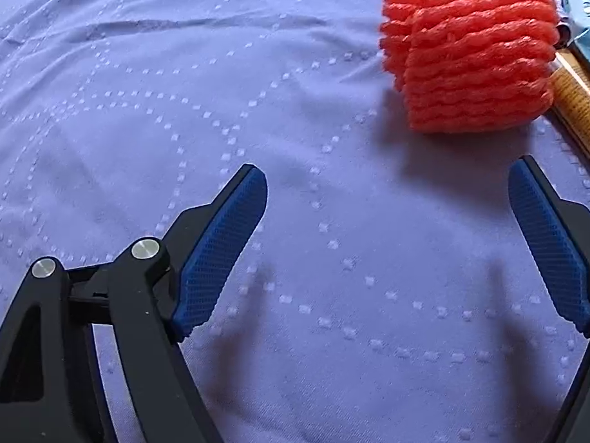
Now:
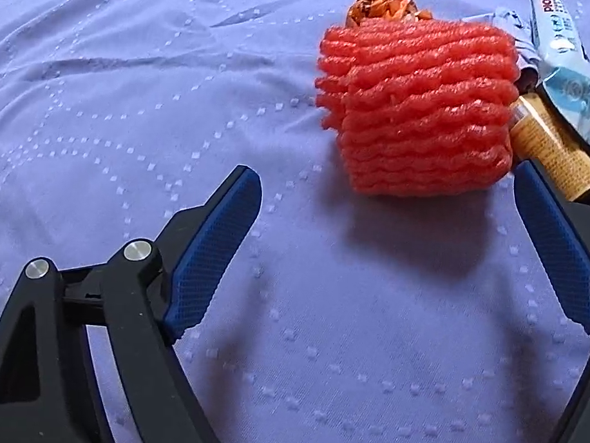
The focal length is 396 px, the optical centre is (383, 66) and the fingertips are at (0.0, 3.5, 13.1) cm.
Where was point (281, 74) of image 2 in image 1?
[334, 32]
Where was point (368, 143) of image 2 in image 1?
[429, 77]
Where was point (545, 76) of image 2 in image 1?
[576, 34]
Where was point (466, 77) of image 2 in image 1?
[516, 18]
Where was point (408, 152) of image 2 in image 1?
[465, 84]
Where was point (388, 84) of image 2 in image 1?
[449, 24]
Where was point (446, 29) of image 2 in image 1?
out of view
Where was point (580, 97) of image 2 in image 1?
out of view
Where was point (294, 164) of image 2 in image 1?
[349, 110]
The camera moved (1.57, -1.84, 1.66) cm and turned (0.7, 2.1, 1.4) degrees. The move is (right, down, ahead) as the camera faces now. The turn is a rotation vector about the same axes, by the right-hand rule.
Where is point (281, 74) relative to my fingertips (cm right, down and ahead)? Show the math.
Match in image 1: (334, 32)
Lens distortion: small
Without the rotation = (334, 32) rotated by (-0.7, -2.1, -1.4) degrees = (318, 38)
Parallax in x = 318 - 281 = 37 px
Pixels from centre = 318 - 383 = -65 px
Depth = (focal length * move right - pixels from centre * move ahead) / parallax = (396 * 1.57 - (-65) * 1.66) / 37 = (621.72 - (-107.9)) / 37 = 729.62 / 37 = 19.7 cm
Right of the camera = (x - centre x) * depth / focal length = (281 - 383) * 19.7 / 396 = -5.1 cm
Down from the camera = (y - centre y) * depth / focal length = (74 - 66) * 19.7 / 396 = 0.4 cm
Offset = (right, down, depth) - fingertips = (-5.1, 0.4, 19.7) - (0.0, 3.5, 13.1) = (-5.1, -3.1, 6.6) cm
Between the fingers? no
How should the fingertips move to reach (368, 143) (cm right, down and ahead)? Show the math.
Match in image 1: (429, 77)
Lens distortion: small
Without the rotation = (429, 77) rotated by (-0.7, -2.1, -1.4) degrees = (415, 81)
Parallax in y = 81 - 143 = -62 px
Pixels from centre = 81 - 66 = 15 px
Depth = (focal length * move down - pixels from centre * move ahead) / parallax = (396 * (-1.84) - 15 * 1.66) / (-62) = (-728.64 - 24.9) / (-62) = -753.54 / (-62) = 12.2 cm
Right of the camera = (x - centre x) * depth / focal length = (368 - 383) * 12.2 / 396 = -0.5 cm
Down from the camera = (y - centre y) * depth / focal length = (143 - 66) * 12.2 / 396 = 2.4 cm
Offset = (right, down, depth) - fingertips = (-0.5, 2.4, 12.2) - (0.0, 3.5, 13.1) = (-0.5, -1.1, -0.9) cm
Between the fingers? maybe
